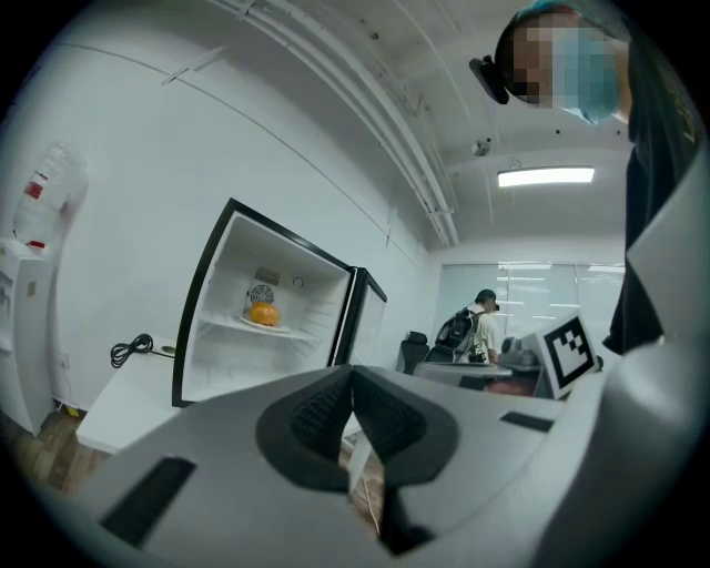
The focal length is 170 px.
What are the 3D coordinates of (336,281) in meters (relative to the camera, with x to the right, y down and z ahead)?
(-0.064, -0.007, 0.577)

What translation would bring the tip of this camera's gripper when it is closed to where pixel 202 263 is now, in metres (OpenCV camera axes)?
(-0.307, -0.092, 0.150)

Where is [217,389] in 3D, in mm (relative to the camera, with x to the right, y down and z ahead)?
(-328, 256, 292)

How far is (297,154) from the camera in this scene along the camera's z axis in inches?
41.45

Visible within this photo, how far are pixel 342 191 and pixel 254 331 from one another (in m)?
1.405

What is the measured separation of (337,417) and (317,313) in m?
0.518

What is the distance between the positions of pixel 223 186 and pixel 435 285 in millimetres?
3095

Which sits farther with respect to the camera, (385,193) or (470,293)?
(470,293)

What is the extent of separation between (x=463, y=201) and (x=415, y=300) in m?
1.954

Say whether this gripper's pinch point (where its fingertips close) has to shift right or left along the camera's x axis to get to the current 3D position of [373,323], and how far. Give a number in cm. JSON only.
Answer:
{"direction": "right", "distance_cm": 7.3}

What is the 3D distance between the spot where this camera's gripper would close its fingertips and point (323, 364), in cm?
45.0

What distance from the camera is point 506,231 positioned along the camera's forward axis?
2239 mm

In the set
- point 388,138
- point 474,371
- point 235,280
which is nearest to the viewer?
point 474,371

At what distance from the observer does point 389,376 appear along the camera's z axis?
88mm

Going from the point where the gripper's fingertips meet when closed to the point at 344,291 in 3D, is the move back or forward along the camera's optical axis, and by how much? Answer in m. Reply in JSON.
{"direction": "forward", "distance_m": 0.432}

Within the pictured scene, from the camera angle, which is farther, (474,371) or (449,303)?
(449,303)

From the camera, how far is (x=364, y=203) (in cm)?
162.1

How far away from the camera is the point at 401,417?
62mm

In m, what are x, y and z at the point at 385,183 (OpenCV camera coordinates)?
(0.382, -1.258, 1.905)

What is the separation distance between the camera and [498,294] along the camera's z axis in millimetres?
2207

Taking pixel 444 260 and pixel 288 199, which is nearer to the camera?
pixel 288 199

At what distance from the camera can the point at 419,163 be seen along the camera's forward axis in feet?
4.778

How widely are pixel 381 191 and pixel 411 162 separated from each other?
0.479 metres

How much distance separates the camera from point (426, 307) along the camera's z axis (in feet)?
9.240

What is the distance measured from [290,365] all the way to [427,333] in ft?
8.609

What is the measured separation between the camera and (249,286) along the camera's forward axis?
0.508m

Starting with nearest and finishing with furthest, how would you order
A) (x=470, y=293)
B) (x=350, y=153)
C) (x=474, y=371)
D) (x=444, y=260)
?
1. (x=474, y=371)
2. (x=350, y=153)
3. (x=470, y=293)
4. (x=444, y=260)
